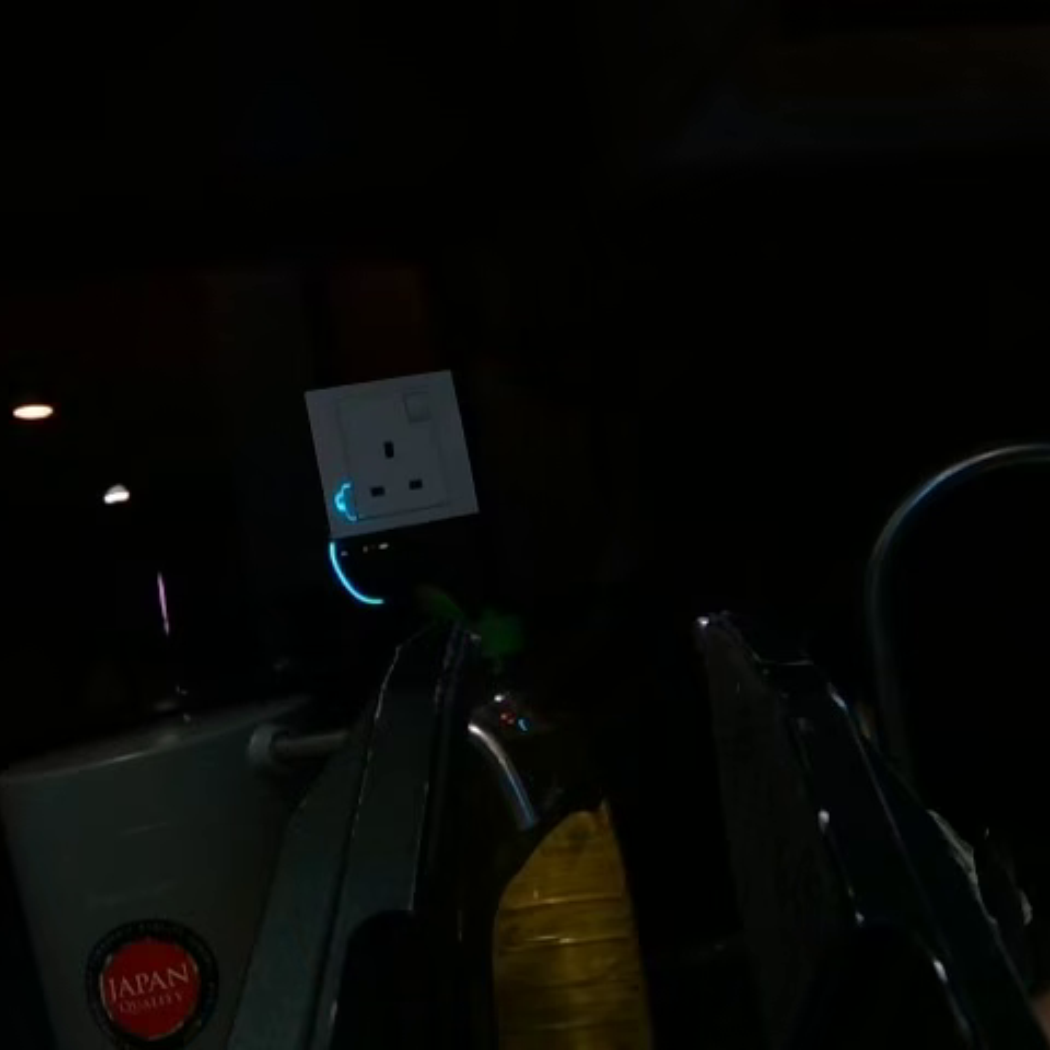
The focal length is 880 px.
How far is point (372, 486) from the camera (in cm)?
49.4
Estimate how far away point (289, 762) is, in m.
0.350
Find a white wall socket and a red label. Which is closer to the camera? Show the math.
White wall socket: pixel (390, 436), depth ≈ 49.8 cm
Red label: pixel (152, 978), depth ≈ 32.4 cm
Compare the depths: 32.4 < 49.8
Answer: red label
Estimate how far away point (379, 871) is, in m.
0.067
